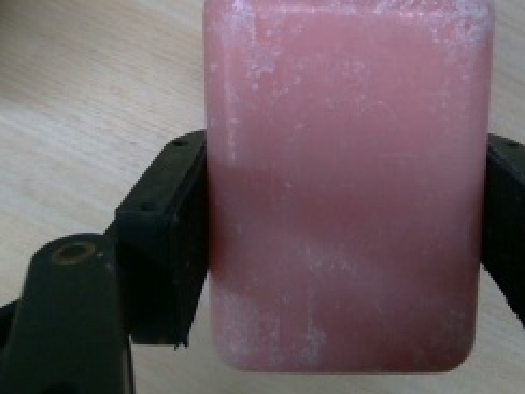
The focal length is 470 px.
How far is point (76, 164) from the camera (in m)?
0.152
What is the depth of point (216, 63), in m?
0.075
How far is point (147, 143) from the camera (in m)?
0.149
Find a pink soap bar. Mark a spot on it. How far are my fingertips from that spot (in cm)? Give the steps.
Where the fingertips would meet: at (337, 162), depth ~ 11.2 cm
Pink soap bar: at (349, 54), depth ~ 7.4 cm
Ahead = object depth - fingertip depth = 7.4 - 11.2 = -3.8 cm
Right of the fingertips ~ -0.1 cm
Down from the fingertips ~ -1.9 cm
Distance = sqrt(ahead**2 + right**2 + down**2) = sqrt((-3.8)**2 + (-0.1)**2 + (-1.9)**2) = 4.2 cm
